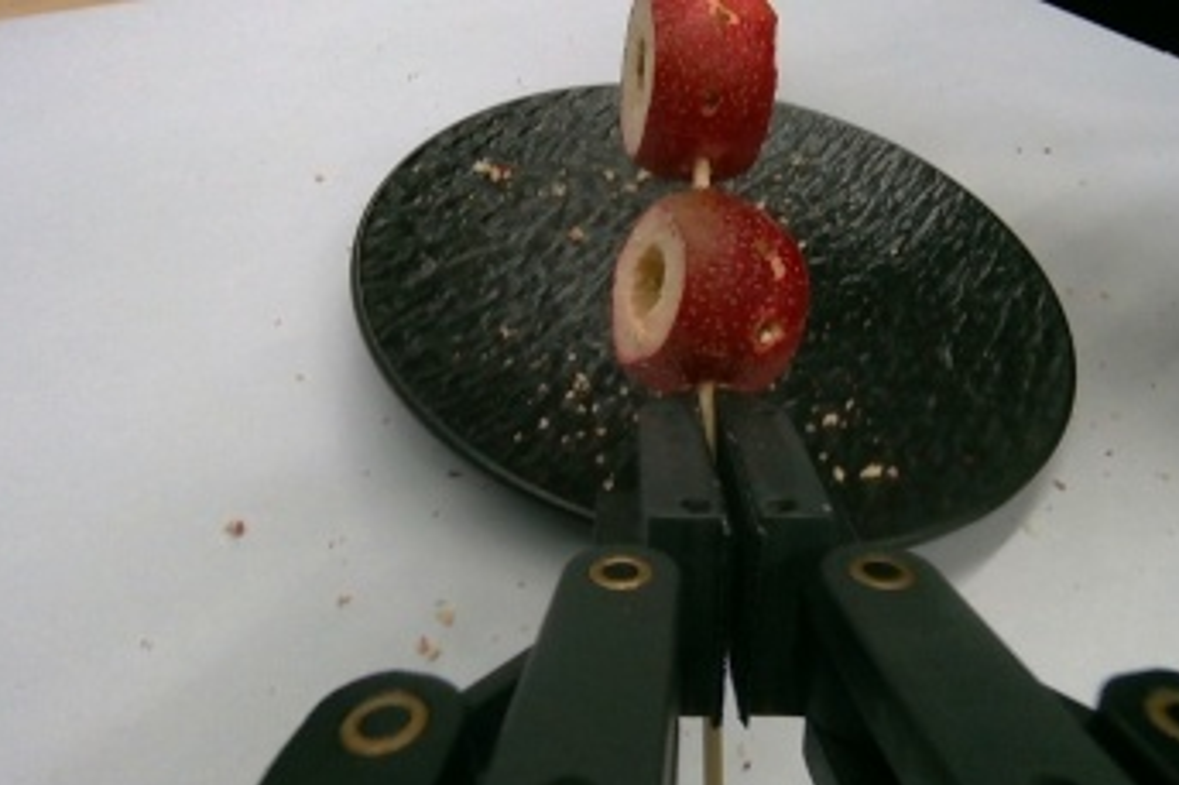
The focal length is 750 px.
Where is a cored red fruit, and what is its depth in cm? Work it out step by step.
Position in the image: (707, 293)
Edges: (711, 190), (711, 382)
Size in the image = 382 - 190 = 192 px
Physical size ≈ 2.6 cm
Depth = focal length × physical size / size in the image = 750 × 2.6 / 192 = 10.2 cm
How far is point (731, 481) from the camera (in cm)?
8.6
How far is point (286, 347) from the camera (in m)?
0.208
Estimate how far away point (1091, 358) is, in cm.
24.5
